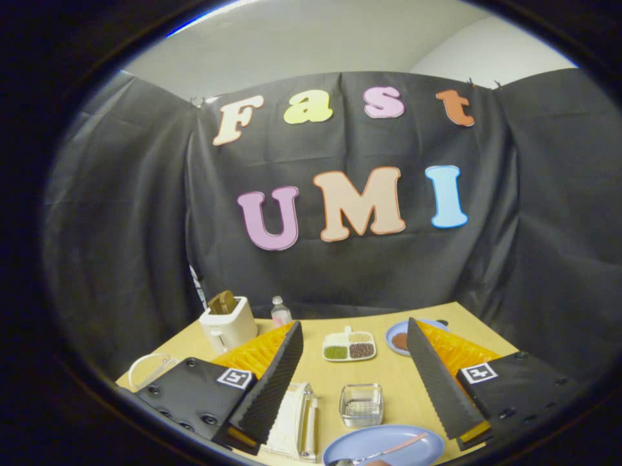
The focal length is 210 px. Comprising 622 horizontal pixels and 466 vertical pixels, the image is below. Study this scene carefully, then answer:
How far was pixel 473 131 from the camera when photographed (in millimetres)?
702

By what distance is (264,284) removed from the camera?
99.1cm

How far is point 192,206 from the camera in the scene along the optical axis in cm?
101.1

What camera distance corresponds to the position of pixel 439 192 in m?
0.771

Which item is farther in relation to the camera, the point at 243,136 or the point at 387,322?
the point at 243,136

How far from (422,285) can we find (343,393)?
2.263ft

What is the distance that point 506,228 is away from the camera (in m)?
0.667

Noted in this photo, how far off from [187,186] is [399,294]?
1.269 metres

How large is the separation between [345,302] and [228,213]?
73.5 centimetres

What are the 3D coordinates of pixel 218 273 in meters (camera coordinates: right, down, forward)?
(-0.501, 0.235, 1.040)

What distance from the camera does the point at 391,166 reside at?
821mm

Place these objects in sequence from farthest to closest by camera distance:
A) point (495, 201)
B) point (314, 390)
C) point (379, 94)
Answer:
point (379, 94) → point (495, 201) → point (314, 390)

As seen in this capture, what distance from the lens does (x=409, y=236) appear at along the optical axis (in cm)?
81.8

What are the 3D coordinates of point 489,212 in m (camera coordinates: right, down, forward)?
(0.774, -0.117, 0.690)

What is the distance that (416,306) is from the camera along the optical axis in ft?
2.688

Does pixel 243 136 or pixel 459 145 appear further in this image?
pixel 243 136

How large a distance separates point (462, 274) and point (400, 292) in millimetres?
307

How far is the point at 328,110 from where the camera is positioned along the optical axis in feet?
2.825

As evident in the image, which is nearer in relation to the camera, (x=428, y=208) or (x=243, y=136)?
(x=428, y=208)

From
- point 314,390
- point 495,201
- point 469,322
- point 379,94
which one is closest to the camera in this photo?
point 314,390

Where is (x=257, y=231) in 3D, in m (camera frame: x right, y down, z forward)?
(-0.252, -0.010, 0.977)

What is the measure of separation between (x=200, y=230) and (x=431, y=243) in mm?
1117

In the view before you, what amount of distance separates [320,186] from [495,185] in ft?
2.633
